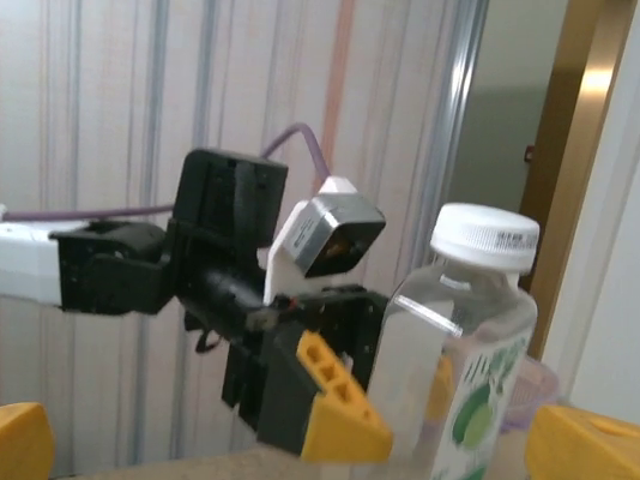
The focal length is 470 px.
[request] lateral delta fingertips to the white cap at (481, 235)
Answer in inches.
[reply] From here, 3.3 inches to the right.
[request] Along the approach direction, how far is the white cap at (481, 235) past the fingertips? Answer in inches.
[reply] Something like 4.8 inches.
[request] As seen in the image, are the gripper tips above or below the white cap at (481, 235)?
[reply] The gripper tips appear below the white cap at (481, 235) in the image.
